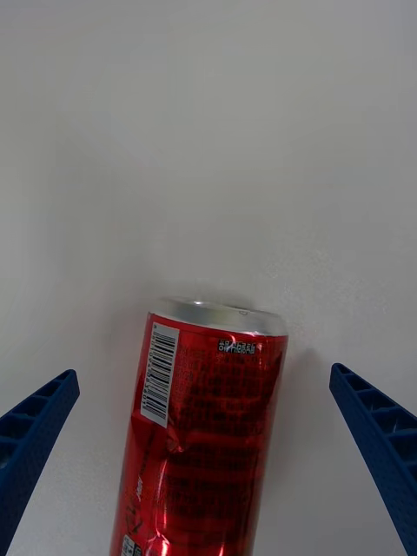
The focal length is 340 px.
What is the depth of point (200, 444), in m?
0.107
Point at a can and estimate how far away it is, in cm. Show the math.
Pixel: (201, 434)
Endpoints: (129, 423), (267, 446)
Apparent size = √((267 - 129)² + (446 - 423)²) = 140 px
True size ≈ 4.8 cm
Distance = focal length · true size / apparent size = 340 · 4.8 / 140 = 11.7 cm
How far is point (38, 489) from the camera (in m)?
0.154
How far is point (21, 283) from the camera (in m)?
0.159
